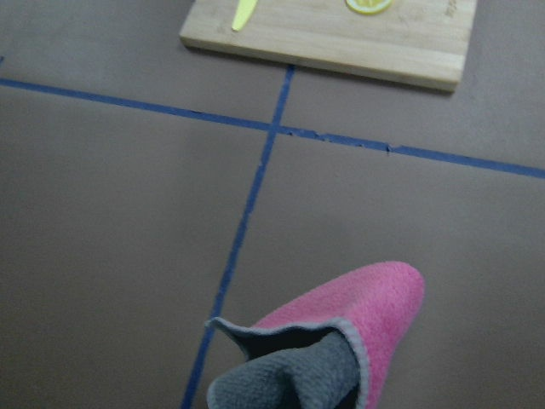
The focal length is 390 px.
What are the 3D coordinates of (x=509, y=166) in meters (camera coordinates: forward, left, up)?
(0.391, -0.235, 0.036)

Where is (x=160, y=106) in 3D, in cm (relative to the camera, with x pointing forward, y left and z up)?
(47.1, 13.5, 11.5)

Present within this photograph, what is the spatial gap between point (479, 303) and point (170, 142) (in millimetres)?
358

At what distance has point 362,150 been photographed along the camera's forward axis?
16.43 inches

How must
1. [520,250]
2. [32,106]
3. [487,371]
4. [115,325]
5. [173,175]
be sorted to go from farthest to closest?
[32,106], [173,175], [115,325], [520,250], [487,371]

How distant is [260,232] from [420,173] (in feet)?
0.570

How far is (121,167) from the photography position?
0.452 meters

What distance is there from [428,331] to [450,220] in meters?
0.107

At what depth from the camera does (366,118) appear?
429 millimetres

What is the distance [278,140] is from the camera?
435 mm

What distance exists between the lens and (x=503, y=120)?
40.6 cm

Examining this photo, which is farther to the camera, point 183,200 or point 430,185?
point 183,200

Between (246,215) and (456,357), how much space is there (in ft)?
0.770

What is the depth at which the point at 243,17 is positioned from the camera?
1.562ft

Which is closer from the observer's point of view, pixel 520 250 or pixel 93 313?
pixel 520 250

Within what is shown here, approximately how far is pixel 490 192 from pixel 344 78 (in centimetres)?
19.6

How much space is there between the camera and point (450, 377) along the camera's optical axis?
0.341 m

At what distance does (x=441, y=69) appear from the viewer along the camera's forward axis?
16.49 inches

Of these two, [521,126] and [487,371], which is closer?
[487,371]

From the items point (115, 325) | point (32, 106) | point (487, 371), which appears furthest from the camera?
point (32, 106)

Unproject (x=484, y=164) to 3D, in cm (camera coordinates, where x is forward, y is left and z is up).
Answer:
(39.5, -21.2, 3.9)

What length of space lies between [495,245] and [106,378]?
39.2 centimetres

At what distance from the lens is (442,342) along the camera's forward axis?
0.350m
